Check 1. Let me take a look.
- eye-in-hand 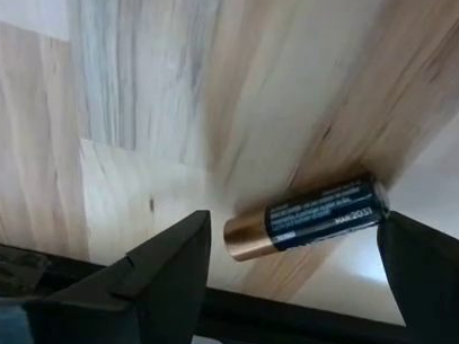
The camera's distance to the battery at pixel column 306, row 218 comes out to 102 millimetres.
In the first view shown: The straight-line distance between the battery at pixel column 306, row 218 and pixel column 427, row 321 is 39 millimetres.
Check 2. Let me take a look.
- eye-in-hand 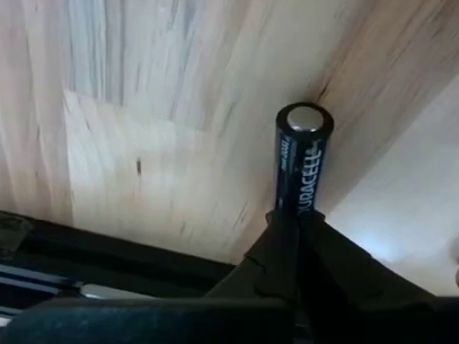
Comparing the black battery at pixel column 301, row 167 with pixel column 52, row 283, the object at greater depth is pixel column 52, row 283.
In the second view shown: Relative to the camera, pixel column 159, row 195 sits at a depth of 127 millimetres.
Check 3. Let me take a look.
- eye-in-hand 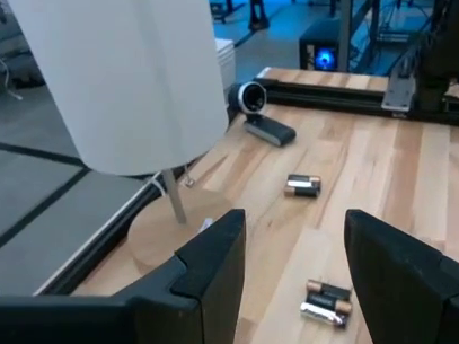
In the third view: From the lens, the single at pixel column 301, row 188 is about 528 millimetres away.
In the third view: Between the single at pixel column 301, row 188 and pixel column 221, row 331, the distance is 466 millimetres.
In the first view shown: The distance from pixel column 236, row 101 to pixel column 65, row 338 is 58 millimetres.
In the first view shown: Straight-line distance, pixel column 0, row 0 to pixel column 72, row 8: 14 millimetres.
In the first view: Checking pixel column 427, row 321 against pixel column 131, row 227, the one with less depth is pixel column 427, row 321.
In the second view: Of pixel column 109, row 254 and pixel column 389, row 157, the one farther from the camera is pixel column 109, row 254.
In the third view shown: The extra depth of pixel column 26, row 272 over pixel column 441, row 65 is 1064 millimetres.
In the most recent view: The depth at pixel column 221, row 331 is 75 millimetres.
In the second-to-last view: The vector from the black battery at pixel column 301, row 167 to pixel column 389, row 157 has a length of 31 millimetres.
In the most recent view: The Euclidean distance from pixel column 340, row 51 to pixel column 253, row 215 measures 1787 millimetres.
